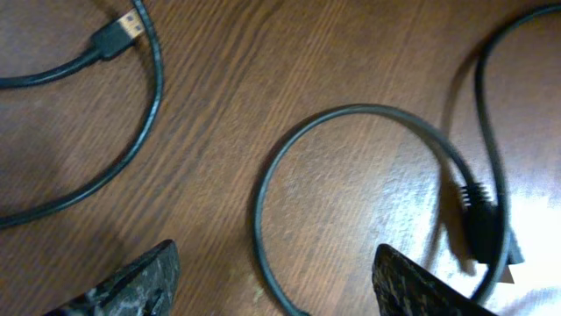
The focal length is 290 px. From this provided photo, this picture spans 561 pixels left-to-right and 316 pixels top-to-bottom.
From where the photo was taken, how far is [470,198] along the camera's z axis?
0.16m

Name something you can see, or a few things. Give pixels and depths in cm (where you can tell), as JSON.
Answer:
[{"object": "gold-tipped plug", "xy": [116, 32], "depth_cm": 16.2}, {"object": "looped cable", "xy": [351, 111]}, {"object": "black ribbed plug", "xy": [478, 223], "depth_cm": 15.3}]

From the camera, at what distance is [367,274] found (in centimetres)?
15.3

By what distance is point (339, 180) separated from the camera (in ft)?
0.53

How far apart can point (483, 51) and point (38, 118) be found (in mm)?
273

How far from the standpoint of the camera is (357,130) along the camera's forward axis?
6.64 inches

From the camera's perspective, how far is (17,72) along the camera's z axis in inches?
6.37

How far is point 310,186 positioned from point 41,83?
163 mm

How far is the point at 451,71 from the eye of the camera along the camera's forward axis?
181 millimetres

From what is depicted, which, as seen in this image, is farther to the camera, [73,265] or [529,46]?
[529,46]

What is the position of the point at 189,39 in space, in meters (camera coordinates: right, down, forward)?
(-0.054, -0.072, 0.173)

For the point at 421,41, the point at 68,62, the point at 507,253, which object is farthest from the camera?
the point at 421,41

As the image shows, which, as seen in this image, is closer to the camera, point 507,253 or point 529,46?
point 507,253

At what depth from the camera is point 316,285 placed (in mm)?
150

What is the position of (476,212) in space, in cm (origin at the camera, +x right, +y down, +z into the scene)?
(10.9, 3.1, 15.5)

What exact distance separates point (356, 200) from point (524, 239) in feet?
0.33

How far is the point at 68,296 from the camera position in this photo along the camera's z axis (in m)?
0.14
